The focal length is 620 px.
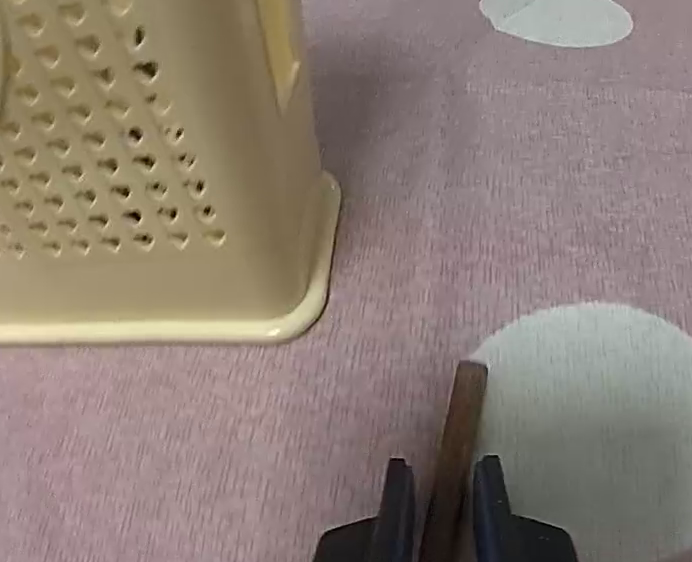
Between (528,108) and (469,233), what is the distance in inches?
2.60

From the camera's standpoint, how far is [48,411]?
6.15 inches

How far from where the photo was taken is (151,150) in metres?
0.113

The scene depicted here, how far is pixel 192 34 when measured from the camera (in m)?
0.093

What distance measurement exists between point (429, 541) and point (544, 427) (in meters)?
0.037

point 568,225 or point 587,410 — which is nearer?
point 587,410

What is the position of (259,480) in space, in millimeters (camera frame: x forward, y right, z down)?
(135, -21, 45)

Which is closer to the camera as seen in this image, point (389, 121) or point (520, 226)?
point (520, 226)

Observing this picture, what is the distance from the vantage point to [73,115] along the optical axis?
107 millimetres

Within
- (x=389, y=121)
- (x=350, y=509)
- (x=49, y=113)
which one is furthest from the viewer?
(x=389, y=121)

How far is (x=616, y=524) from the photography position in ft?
0.375

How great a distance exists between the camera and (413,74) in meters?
0.228

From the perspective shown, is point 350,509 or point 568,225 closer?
point 350,509

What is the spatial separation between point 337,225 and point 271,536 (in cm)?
9.1

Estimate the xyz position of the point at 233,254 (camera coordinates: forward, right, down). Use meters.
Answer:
(0.137, -0.025, -0.006)

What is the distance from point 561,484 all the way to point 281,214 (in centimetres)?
8.5

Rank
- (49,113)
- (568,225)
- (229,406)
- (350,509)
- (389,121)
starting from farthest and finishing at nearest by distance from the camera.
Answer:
(389,121) → (568,225) → (229,406) → (350,509) → (49,113)

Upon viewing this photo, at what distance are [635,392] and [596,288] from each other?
32 millimetres

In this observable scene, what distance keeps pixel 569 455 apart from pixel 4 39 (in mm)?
142

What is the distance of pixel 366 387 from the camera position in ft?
0.479

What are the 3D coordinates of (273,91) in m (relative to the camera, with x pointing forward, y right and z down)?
(0.120, -0.015, -0.038)

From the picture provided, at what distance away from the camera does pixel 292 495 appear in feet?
0.432

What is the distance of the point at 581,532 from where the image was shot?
11.5 cm
